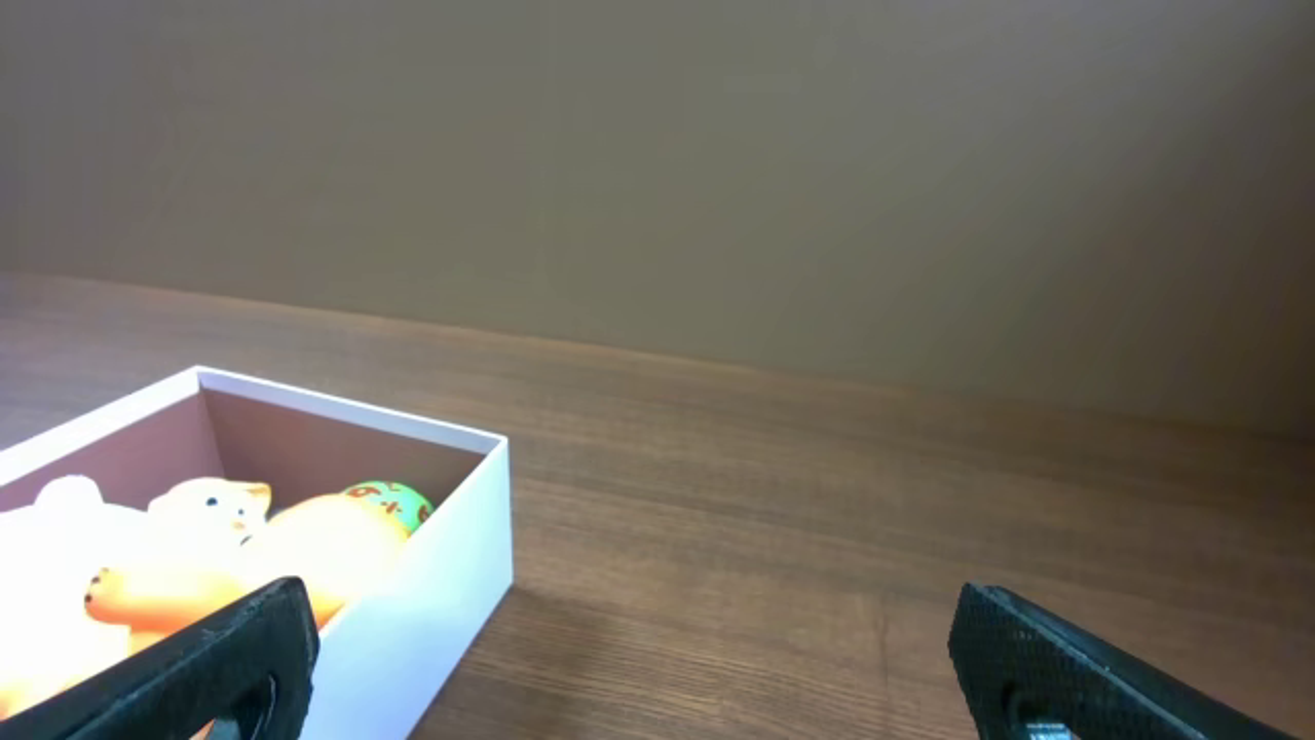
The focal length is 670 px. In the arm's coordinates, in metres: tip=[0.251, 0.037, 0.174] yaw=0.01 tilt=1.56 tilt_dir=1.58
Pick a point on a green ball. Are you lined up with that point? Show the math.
Green ball: pixel (395, 496)
Spot straight below the gripper: below the image
Error right in the image ≈ -0.114 m
Error up in the image ≈ 0.191 m
Image right, in the arm's axes = (cos(yaw), sin(yaw)) = (cos(0.01), sin(0.01)) = (1.000, 0.010)
Image up, in the arm's axes = (-sin(yaw), cos(yaw)) = (-0.010, 1.000)
Move = error right × image right + error up × image up = -0.114 × (1.000, 0.010) + 0.191 × (-0.010, 1.000) = (-0.116, 0.190) m
Target = tip + move = (0.251, 0.037) + (-0.116, 0.190) = (0.135, 0.227) m
Length of the move = √((-0.116)² + 0.190²) = 0.223 m
Lined up (within 0.02 m)? 0.223 ≥ 0.02, so no
